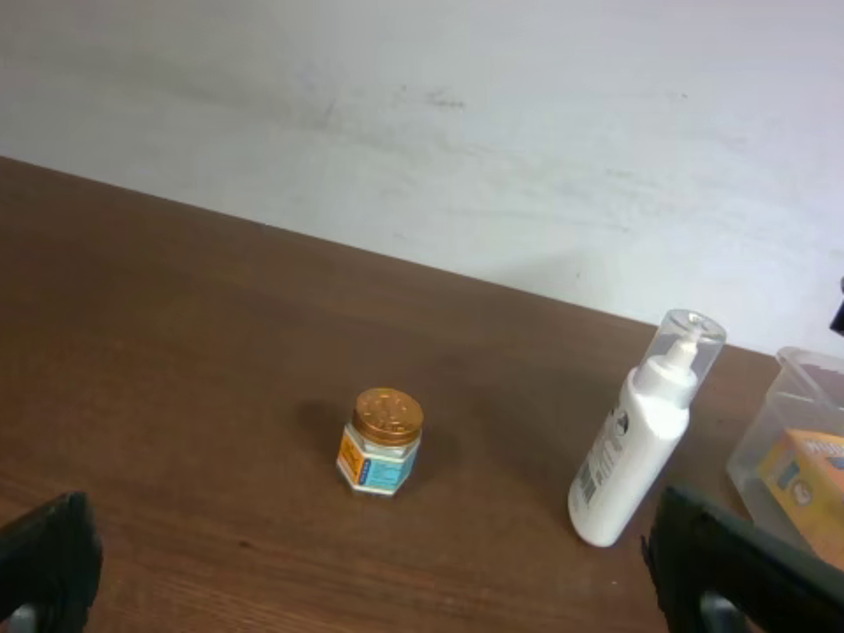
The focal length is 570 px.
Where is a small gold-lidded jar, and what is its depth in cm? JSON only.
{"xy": [380, 442], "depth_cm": 30.3}
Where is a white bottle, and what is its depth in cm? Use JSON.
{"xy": [646, 422], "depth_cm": 28.1}
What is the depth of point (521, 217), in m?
0.592
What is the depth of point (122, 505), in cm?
28.5
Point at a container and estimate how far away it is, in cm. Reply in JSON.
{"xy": [829, 498], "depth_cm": 30.7}
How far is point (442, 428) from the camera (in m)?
0.392
